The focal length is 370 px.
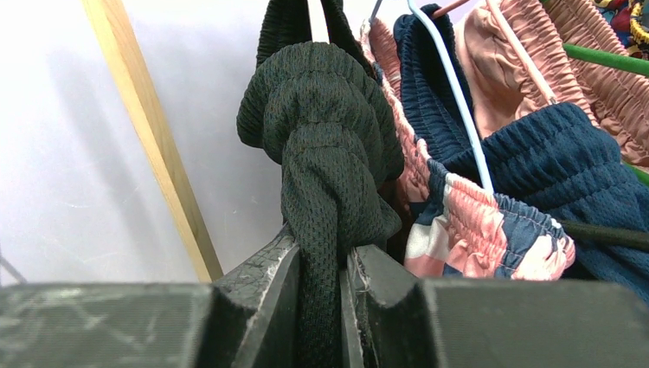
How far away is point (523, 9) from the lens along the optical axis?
0.762 ft

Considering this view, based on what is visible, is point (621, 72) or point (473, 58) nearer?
point (621, 72)

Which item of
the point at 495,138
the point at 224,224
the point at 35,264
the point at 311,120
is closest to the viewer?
the point at 311,120

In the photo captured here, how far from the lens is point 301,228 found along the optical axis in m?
0.104

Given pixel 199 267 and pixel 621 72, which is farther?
pixel 199 267

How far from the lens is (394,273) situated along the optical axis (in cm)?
8.8

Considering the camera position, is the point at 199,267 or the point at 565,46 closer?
the point at 565,46

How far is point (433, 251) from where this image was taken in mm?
176

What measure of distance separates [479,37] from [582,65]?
6.9cm

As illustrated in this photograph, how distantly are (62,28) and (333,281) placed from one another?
1.206 feet

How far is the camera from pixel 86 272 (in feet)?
1.373

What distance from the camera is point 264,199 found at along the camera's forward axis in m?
0.544

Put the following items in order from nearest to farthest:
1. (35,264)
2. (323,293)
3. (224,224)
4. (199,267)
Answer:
(323,293)
(199,267)
(35,264)
(224,224)

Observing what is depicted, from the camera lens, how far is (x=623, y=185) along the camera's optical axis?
13.5cm

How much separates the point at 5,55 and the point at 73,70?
0.157 ft

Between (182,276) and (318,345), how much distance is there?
456 millimetres

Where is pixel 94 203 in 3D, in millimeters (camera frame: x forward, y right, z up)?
(397, -244, -20)

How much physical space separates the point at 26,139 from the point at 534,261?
1.353 ft

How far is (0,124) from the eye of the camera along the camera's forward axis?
0.327 meters

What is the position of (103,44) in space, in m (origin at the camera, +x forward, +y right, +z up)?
(0.219, -0.130, 0.082)

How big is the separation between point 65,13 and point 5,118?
106 millimetres

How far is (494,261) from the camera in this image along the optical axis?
14.1 centimetres

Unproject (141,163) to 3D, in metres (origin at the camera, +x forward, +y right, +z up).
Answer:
(0.412, -0.201, 0.023)
